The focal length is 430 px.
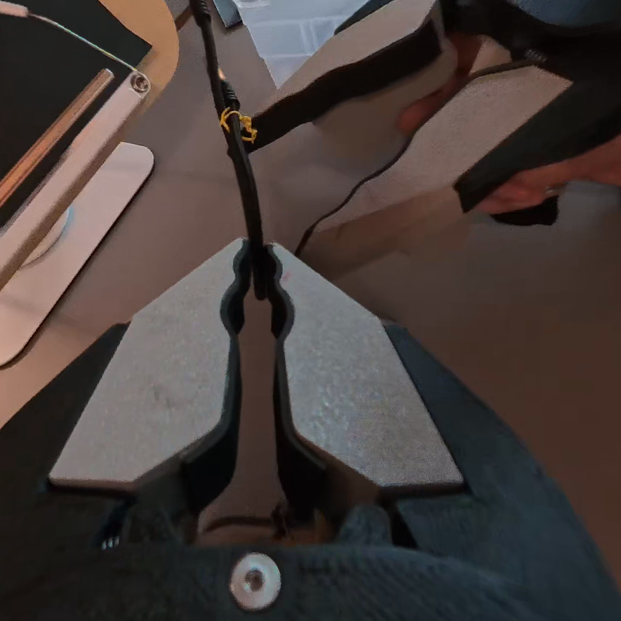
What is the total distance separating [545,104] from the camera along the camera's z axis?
12.3cm

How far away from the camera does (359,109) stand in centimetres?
18.6

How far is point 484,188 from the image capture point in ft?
0.42

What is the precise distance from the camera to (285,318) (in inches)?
3.90

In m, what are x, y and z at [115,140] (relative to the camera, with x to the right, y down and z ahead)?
(-0.131, -0.113, 0.260)

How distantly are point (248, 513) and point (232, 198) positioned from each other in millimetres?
216

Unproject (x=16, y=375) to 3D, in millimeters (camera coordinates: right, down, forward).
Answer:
(-217, 47, 290)

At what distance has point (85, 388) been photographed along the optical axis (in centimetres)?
7.6

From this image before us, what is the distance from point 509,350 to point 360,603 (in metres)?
0.20

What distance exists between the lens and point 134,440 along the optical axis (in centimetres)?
6.9

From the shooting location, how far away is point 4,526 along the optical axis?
0.183ft

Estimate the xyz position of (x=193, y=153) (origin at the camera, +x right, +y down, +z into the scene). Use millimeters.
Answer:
(-105, -137, 352)

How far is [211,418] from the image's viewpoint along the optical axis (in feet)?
0.24

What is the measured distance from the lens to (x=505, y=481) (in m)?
0.07
